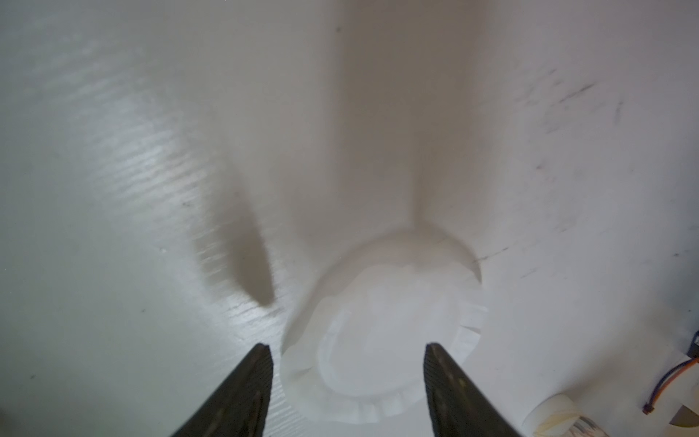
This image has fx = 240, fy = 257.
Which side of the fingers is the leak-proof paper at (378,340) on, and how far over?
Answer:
right 0.017 metres
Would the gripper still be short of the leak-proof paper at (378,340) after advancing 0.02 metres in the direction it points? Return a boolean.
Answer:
true
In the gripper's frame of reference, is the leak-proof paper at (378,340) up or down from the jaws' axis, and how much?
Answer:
down 0.031 metres
